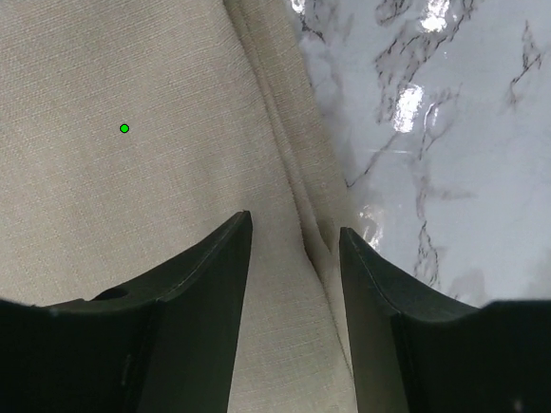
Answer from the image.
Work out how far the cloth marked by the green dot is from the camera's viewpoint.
16.0 cm
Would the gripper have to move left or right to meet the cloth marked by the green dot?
left
